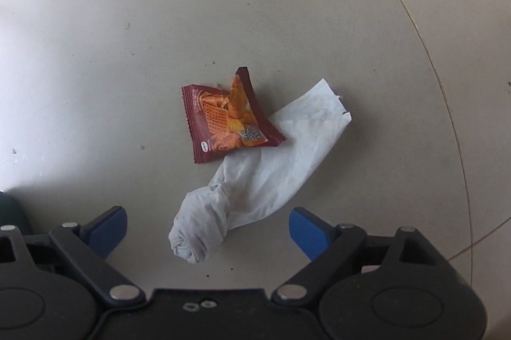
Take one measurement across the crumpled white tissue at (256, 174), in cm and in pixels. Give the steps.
Actual size ~ 5.3 cm
Opposite edges: (235, 151), (283, 205)
Apparent size = sqrt((283 - 235)**2 + (205 - 151)**2) = 72 px
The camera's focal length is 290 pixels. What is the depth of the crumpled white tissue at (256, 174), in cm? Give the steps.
Depth = focal length * actual size / apparent size = 290 * 5.3 / 72 = 21.3 cm
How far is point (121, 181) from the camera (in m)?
0.230
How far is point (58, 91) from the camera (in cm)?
24.5
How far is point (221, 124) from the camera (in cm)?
20.0
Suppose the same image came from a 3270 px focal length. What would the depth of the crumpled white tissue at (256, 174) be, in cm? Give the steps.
Depth = focal length * actual size / apparent size = 3270 * 5.3 / 72 = 240.7 cm
